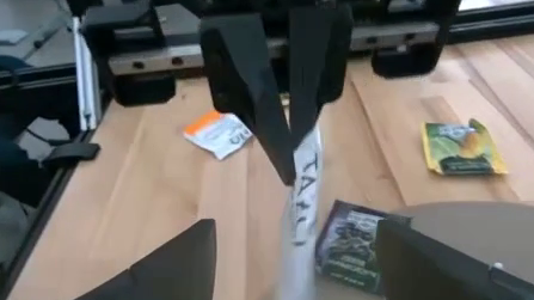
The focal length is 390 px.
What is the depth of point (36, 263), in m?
0.337
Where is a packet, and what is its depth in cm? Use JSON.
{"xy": [460, 147], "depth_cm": 37.0}
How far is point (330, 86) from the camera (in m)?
0.202
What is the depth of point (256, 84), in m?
0.170
